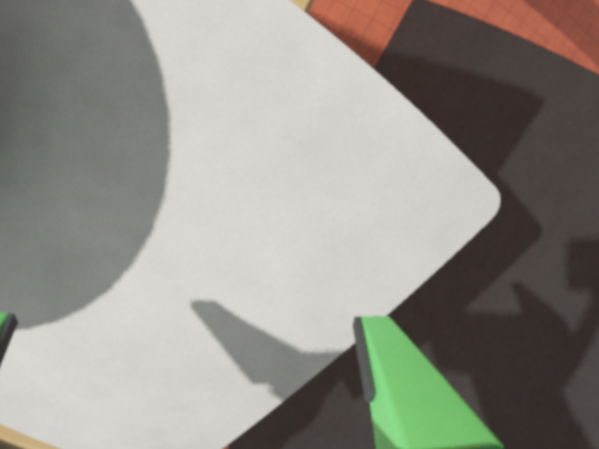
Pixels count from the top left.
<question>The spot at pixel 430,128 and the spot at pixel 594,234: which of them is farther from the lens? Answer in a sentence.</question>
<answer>The spot at pixel 594,234 is the farther one.</answer>
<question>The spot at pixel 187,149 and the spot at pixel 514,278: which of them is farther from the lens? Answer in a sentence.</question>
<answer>The spot at pixel 514,278 is the farther one.</answer>
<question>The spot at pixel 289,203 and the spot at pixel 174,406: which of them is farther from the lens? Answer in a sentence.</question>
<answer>The spot at pixel 174,406 is the farther one.</answer>
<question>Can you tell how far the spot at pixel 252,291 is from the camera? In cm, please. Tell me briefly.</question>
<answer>Somewhere near 20.6 cm.</answer>
